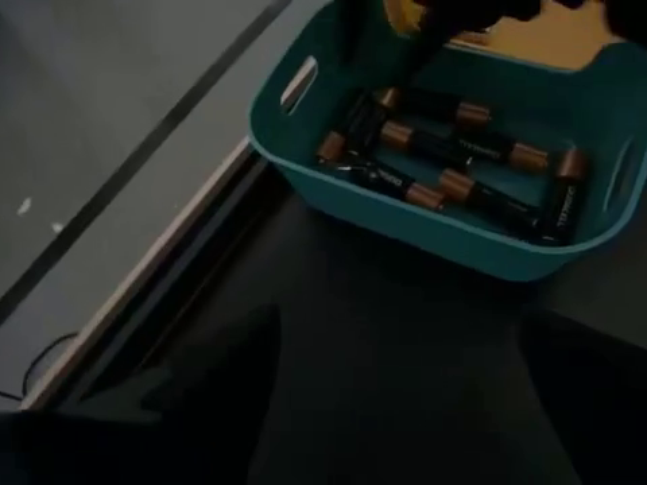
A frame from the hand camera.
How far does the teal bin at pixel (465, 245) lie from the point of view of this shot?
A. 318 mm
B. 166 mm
B
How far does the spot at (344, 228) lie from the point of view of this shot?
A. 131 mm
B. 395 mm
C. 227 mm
C
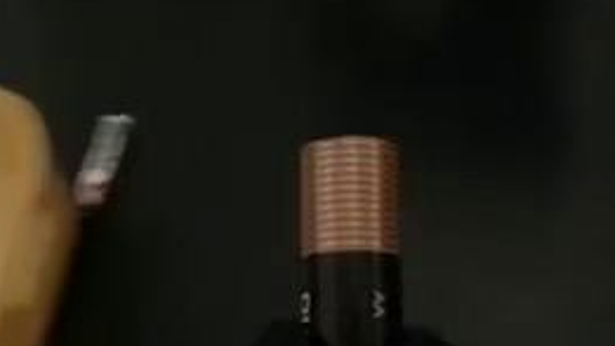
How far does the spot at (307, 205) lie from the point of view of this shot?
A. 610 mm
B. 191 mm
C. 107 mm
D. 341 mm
C
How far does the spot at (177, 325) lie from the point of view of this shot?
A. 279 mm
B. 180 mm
A
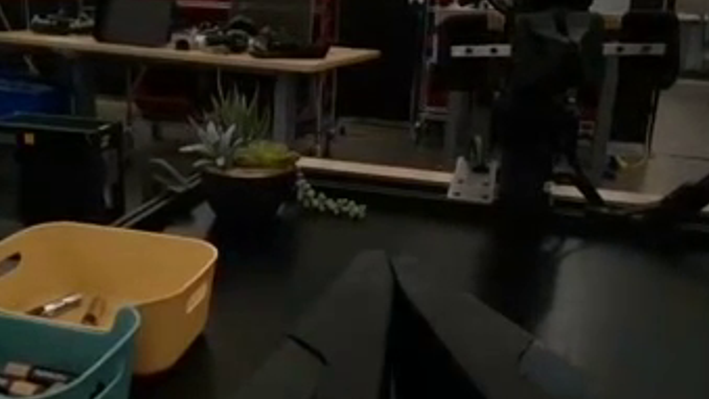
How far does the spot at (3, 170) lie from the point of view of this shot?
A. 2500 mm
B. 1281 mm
A
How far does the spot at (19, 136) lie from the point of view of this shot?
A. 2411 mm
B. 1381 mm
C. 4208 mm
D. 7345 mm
A
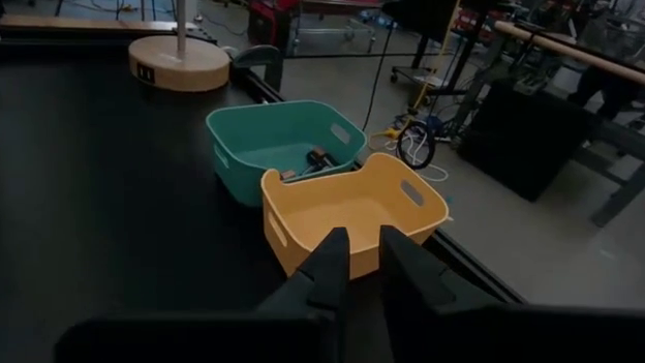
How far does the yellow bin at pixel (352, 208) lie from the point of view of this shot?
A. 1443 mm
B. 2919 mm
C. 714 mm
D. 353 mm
D
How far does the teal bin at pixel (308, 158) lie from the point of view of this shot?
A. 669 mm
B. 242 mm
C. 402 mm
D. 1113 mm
C
